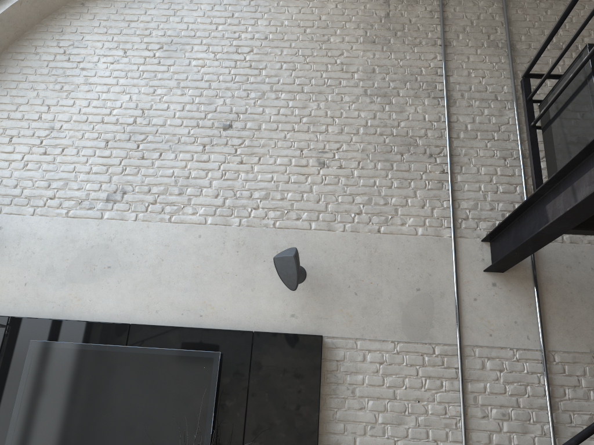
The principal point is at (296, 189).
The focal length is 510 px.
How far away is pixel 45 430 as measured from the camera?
331cm

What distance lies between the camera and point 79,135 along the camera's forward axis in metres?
4.30

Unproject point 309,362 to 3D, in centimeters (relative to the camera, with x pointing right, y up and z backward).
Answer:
(8, -118, -349)

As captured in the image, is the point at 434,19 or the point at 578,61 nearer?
the point at 578,61

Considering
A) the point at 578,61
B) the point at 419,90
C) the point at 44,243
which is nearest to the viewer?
the point at 578,61

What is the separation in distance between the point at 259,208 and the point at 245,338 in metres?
1.00

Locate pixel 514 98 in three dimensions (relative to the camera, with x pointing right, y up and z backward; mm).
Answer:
(1819, 756, -4288)

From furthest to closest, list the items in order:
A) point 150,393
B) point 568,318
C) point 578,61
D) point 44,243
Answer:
point 44,243 > point 568,318 > point 150,393 > point 578,61

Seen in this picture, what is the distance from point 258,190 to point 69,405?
1973 mm

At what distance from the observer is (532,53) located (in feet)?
14.8

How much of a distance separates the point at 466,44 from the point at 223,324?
10.4ft

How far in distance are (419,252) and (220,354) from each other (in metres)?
1.62

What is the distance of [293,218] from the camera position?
13.1ft

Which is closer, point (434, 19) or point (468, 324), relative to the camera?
point (468, 324)

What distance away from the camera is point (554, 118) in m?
2.93

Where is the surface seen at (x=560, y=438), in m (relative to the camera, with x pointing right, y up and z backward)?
(1.72, -1.64, -3.36)

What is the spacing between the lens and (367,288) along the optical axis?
3756 millimetres

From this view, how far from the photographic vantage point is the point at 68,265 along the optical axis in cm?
388

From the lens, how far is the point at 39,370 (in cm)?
345

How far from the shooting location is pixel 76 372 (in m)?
3.44

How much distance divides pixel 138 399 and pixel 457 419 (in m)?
2.12

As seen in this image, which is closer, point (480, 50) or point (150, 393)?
point (150, 393)

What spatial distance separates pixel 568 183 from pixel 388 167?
1596mm
